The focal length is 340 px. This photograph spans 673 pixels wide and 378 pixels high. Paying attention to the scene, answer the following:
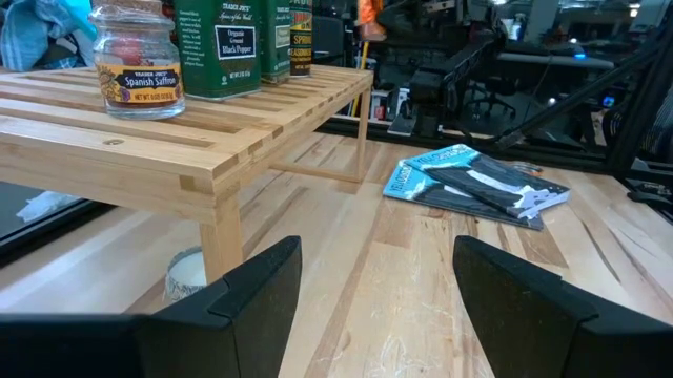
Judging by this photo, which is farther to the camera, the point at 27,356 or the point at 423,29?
the point at 423,29

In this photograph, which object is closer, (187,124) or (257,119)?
(187,124)

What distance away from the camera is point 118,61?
0.172m

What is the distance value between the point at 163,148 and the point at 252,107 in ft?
0.299

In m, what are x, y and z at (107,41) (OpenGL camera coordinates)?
(-0.119, 0.078, -0.172)

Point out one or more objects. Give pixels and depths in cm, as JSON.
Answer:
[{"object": "saffron jar", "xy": [137, 63], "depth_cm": 17.4}]

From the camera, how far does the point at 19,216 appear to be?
0.394m

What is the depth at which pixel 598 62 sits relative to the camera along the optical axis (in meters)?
0.991

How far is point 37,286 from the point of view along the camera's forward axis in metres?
0.317

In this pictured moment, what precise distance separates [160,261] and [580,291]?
0.378 m

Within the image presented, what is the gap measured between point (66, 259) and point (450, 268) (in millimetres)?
408

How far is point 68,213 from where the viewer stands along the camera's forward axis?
0.407m

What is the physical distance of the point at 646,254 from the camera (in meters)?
0.425

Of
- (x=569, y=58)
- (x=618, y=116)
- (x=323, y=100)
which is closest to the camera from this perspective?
(x=323, y=100)

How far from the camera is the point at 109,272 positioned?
0.338m

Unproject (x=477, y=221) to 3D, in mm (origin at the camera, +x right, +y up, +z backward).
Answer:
(192, -38, -470)

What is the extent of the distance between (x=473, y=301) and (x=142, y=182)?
0.135m

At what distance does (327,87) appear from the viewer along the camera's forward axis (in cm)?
32.8
